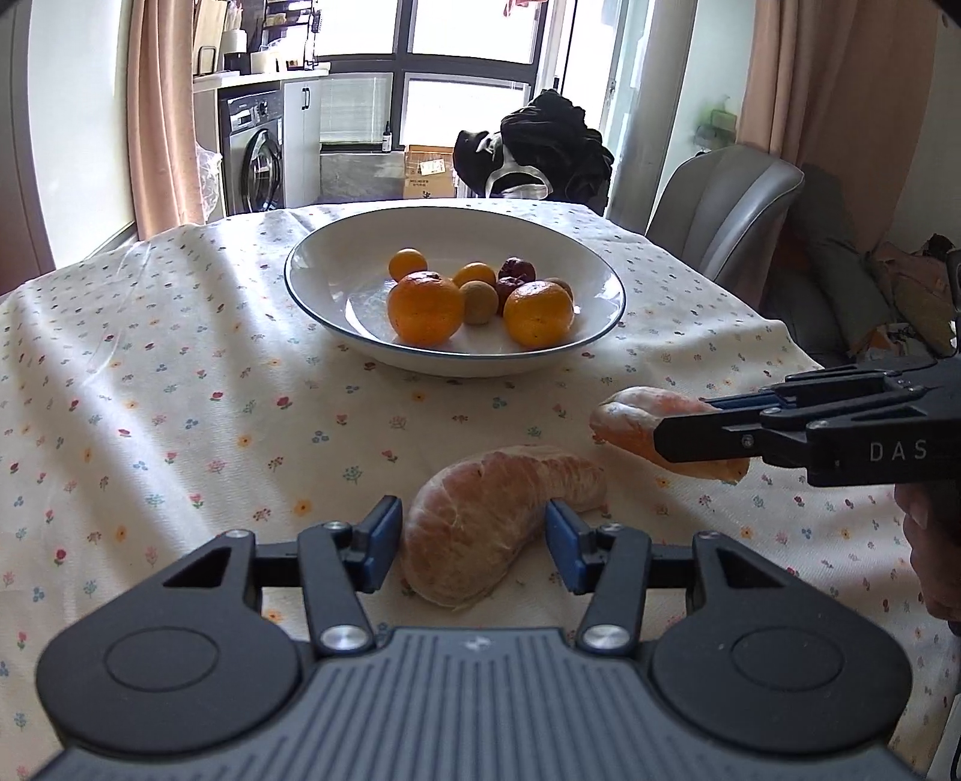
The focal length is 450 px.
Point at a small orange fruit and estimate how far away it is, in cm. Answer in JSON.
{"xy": [425, 304], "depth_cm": 22.6}
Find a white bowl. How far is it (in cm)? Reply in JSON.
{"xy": [335, 275], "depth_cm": 26.8}
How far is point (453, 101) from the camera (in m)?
2.286
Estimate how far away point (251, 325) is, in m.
0.236
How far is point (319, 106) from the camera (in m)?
2.061
